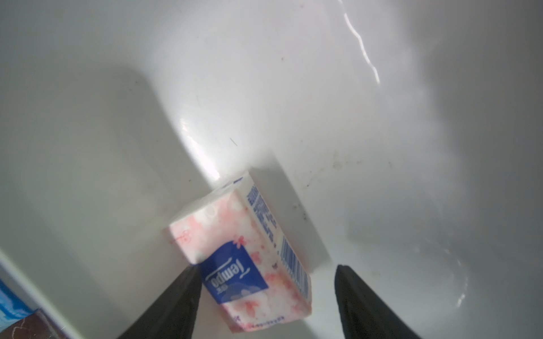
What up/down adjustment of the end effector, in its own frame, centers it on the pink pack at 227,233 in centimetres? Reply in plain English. Viewed through the wrist-mounted camera, the pink pack at 227,233 is displaced vertically from the gripper's boresight by 2.1 cm up.
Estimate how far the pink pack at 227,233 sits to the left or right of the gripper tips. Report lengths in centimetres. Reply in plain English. Lining my fingers up with the pink pack at 227,233 takes a sideways move of 1.9 cm left.
